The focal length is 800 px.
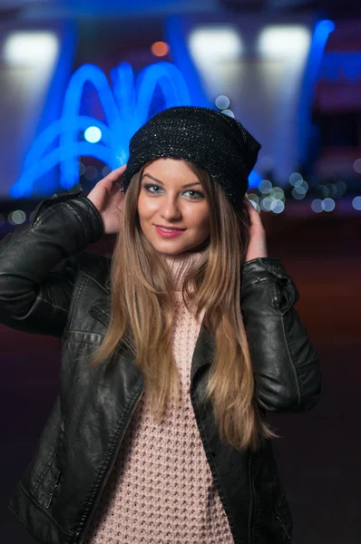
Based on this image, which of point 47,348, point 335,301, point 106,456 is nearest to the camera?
point 106,456

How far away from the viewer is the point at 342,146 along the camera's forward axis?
1761 centimetres

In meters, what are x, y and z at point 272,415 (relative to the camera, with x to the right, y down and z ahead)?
(0.59, 0.92, 5.08)

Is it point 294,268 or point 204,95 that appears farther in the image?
point 204,95

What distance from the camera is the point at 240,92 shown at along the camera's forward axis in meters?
16.4

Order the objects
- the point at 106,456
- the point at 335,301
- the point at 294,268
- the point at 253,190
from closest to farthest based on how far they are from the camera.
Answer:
the point at 106,456 → the point at 335,301 → the point at 294,268 → the point at 253,190

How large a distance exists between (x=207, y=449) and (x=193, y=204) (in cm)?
62

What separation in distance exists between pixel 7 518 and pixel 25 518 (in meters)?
1.88

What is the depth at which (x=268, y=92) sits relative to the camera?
16.4m

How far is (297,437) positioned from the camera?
469 centimetres

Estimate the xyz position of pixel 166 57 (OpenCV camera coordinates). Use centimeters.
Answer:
(-28, -424, 1575)

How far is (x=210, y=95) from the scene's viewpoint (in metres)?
15.9

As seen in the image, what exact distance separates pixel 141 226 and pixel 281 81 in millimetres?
14898

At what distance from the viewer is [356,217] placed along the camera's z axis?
551 inches

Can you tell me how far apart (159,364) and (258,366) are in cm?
25

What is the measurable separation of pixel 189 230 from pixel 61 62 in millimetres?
14823

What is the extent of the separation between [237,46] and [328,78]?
210 centimetres

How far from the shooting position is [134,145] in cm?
212

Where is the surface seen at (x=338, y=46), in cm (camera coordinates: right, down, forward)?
(325, -463, 1636)

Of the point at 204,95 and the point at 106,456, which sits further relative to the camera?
the point at 204,95

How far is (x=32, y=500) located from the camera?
6.64 feet

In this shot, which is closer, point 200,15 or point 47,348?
point 47,348

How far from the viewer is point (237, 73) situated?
53.1 feet
